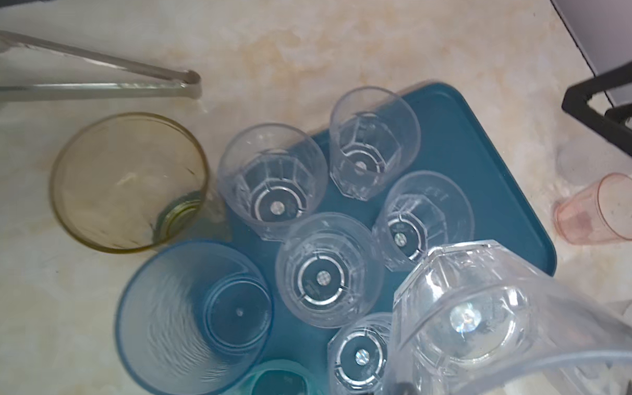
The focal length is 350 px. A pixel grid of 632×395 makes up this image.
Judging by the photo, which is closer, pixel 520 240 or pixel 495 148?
pixel 520 240

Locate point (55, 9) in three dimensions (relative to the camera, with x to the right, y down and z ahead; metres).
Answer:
(-0.258, -0.178, 0.425)

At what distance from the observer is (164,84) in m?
0.39

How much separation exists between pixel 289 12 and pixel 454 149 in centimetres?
25.6

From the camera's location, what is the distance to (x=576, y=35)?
550 millimetres

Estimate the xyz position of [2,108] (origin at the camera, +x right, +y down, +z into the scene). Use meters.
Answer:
(-0.280, -0.074, 0.387)

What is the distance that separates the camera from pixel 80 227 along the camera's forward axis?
0.22 metres

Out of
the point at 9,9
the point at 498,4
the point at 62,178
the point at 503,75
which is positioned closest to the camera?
the point at 62,178

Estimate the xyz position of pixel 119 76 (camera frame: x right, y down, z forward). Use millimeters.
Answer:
(-193, -114, 408)

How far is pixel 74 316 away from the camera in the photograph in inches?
13.31

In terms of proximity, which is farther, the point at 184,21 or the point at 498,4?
the point at 498,4

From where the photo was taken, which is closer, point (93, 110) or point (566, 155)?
point (93, 110)

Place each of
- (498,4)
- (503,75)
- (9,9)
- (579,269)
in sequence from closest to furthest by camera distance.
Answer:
(579,269), (9,9), (503,75), (498,4)

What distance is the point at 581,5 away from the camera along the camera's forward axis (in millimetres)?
528

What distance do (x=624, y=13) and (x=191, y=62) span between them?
0.62 meters

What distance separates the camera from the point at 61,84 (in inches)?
15.00

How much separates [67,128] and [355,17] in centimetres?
33.3

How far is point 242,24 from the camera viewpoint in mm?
441

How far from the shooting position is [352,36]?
0.45 m

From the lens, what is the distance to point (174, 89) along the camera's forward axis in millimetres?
392

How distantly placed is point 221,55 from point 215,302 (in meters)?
0.25

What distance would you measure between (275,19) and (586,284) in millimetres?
491

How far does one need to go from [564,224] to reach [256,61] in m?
0.41
